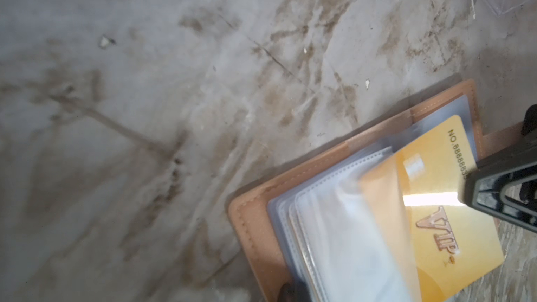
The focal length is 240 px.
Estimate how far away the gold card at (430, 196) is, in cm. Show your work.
True size ≈ 7.9 cm
Edge pixels: (406, 145), (472, 282)
Size in the image = √((472 − 406)² + (282 − 145)²) = 152 px
Depth = focal length × true size ÷ size in the image = 240 × 7.9 ÷ 152 = 12.5 cm
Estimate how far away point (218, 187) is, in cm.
8.5
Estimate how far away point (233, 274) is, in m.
0.089
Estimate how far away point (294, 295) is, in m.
0.086
